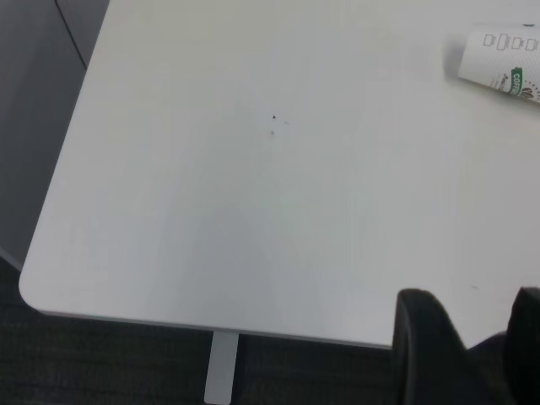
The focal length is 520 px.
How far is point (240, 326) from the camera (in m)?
0.452
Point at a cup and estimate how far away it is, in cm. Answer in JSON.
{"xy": [506, 67], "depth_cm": 52.7}
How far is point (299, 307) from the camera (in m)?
0.462
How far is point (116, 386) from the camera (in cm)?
126.1
